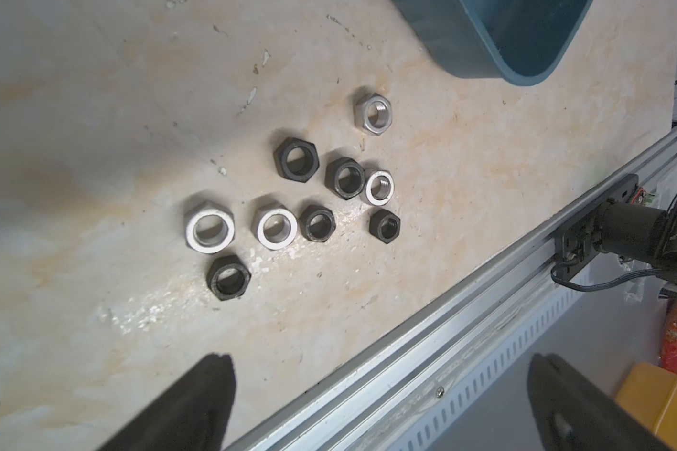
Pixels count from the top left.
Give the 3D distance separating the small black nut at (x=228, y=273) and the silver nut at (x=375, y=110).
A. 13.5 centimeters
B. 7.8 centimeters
A. 13.5 centimeters
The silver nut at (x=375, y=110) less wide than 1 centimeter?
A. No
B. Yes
A. No
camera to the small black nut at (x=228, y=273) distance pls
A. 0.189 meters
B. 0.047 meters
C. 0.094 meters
A. 0.189 meters
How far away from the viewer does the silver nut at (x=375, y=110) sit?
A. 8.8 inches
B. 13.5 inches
A. 8.8 inches
